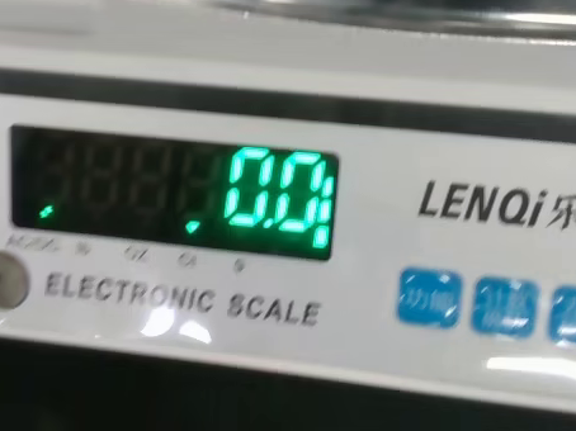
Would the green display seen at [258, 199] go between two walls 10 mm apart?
no
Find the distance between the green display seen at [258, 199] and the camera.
approx. 175 mm
